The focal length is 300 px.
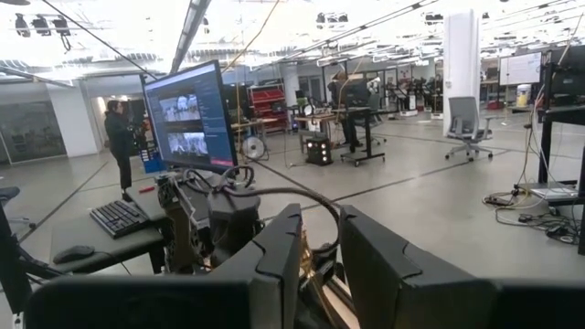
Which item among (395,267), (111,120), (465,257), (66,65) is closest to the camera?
(395,267)

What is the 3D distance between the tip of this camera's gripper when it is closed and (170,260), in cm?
82.2

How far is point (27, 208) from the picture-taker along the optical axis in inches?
160.59

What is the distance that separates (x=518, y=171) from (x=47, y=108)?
312.50 inches

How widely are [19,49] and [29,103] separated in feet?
4.13

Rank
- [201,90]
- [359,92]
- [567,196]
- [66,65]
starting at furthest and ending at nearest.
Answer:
[66,65], [359,92], [567,196], [201,90]

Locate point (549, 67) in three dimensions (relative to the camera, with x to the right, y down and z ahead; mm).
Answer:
(2232, -849, 2541)

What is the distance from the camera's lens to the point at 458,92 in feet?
14.96

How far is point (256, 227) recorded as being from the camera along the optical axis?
35.0cm

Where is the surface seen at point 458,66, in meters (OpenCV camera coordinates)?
(2.526, -1.505, 4.470)

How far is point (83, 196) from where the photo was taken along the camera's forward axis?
438.1 centimetres

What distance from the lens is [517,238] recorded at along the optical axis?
233.3 centimetres

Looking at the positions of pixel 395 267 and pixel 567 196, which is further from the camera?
pixel 567 196

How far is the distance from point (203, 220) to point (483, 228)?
9.263 feet

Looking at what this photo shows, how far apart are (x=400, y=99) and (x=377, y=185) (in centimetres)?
277.1

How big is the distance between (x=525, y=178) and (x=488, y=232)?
1.31m

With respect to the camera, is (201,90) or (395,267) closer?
(395,267)

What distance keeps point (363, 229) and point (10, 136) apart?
769.1 centimetres

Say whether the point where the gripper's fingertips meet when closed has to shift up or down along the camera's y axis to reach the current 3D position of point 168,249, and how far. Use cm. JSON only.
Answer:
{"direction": "down", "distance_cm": 22.9}

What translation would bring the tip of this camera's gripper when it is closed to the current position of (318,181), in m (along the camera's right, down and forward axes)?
(0.359, 0.217, 4.135)

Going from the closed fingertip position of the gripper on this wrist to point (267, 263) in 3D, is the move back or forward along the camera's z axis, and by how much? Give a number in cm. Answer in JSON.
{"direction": "back", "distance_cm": 4.5}

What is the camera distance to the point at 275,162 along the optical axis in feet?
18.19

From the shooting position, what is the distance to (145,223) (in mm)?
1185

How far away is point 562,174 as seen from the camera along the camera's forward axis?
322.9cm

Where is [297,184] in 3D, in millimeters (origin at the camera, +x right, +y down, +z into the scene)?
(69, 273, 4221)

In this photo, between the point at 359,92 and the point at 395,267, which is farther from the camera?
the point at 359,92

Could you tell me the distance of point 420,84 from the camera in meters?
5.77
